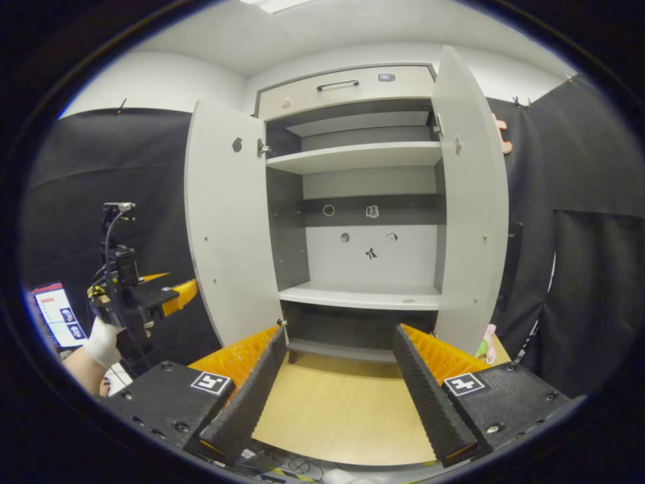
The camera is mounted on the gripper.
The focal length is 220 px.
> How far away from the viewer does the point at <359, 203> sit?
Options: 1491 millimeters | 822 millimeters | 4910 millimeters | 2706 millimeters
822 millimeters
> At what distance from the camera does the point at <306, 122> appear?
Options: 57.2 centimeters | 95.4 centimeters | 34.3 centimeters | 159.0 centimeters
57.2 centimeters
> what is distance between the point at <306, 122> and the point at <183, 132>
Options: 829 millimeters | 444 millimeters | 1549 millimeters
829 millimeters
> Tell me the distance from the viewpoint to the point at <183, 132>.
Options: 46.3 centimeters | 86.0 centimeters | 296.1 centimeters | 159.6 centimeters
86.0 centimeters
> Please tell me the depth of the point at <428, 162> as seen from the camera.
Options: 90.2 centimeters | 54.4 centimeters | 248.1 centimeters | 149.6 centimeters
54.4 centimeters
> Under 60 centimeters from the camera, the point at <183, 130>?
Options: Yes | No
No
